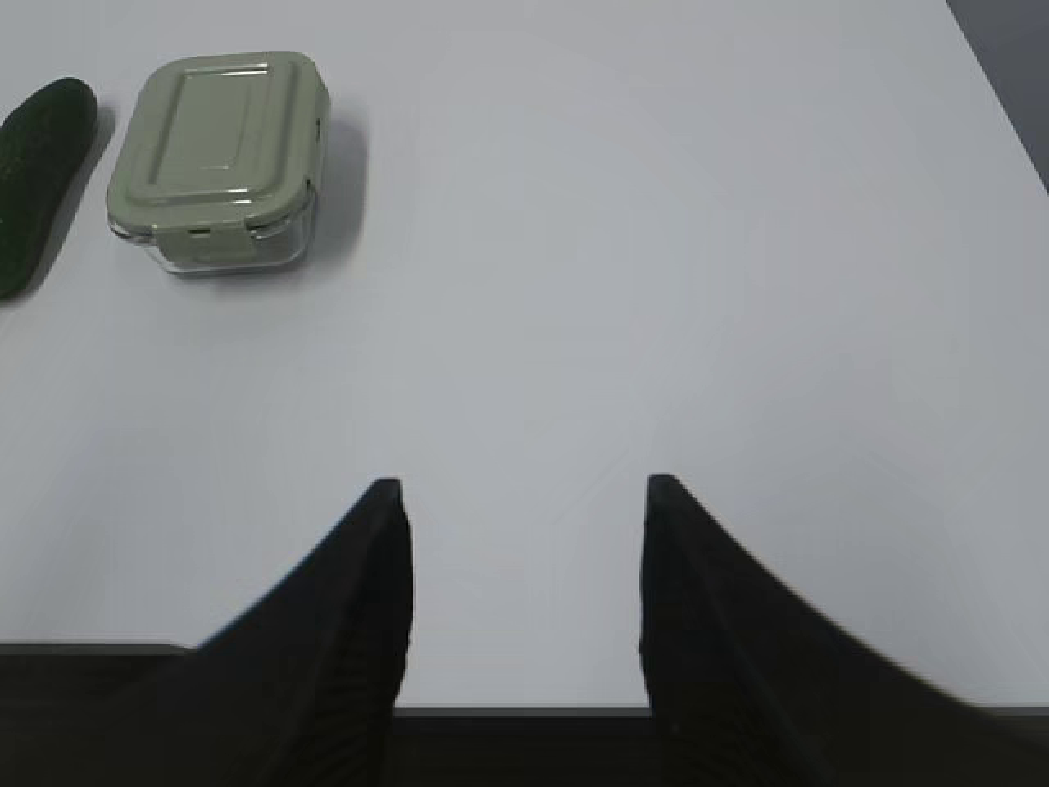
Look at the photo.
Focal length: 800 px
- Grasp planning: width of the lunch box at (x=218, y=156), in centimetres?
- 10.3 cm.
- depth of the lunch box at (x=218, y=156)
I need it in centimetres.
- 41.7 cm.
